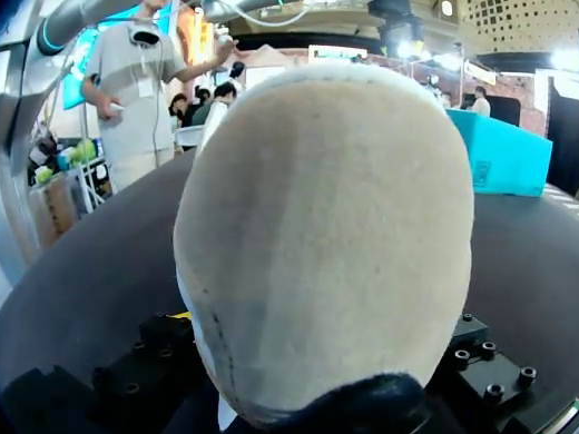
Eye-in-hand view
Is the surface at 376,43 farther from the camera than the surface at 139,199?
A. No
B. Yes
B. Yes
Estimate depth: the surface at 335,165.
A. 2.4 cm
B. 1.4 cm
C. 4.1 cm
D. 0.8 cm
C. 4.1 cm
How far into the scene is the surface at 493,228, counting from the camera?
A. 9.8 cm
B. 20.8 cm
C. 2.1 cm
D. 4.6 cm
B. 20.8 cm
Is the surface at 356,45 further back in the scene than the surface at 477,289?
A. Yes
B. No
A. Yes
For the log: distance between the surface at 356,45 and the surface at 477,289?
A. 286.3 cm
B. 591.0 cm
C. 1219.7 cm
B. 591.0 cm
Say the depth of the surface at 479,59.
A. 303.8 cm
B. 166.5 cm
A. 303.8 cm
